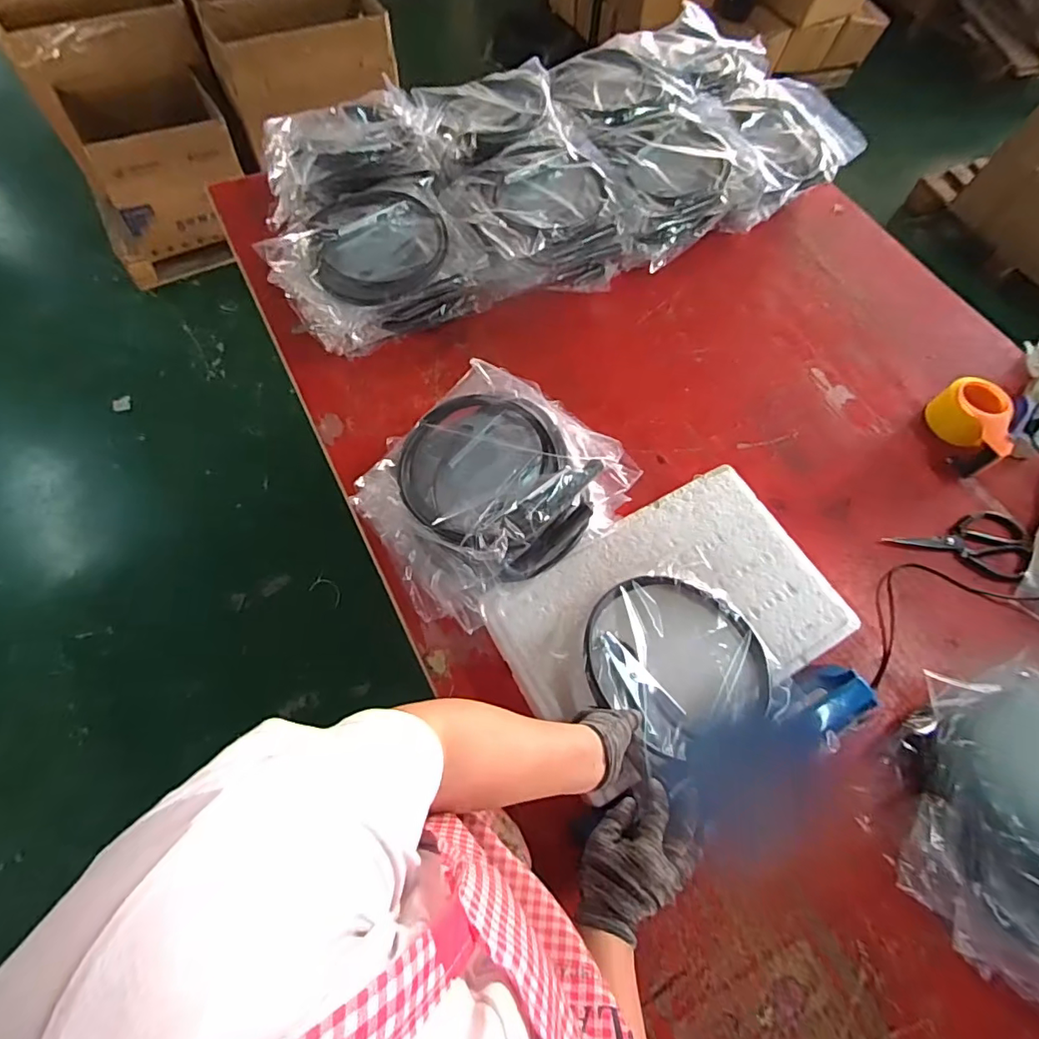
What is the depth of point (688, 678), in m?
0.632
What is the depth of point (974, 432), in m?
0.868
